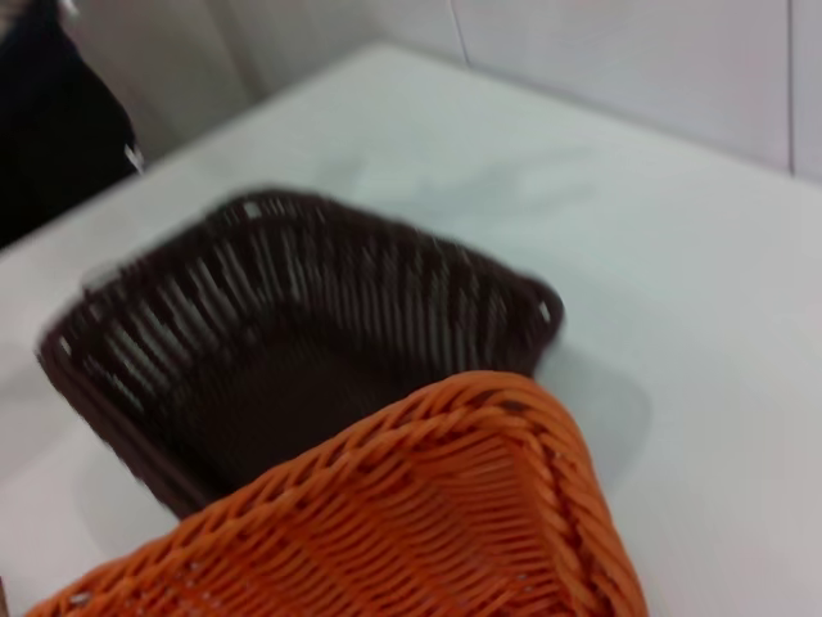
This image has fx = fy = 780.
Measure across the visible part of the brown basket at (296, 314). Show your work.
Physical span ≈ 24.2 cm
Edges: (78, 412), (467, 250)
Span in the image = √((467 − 78)² + (412 − 250)²) = 421 px
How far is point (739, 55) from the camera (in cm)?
56.3
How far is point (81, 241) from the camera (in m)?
0.788
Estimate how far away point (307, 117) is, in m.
0.874
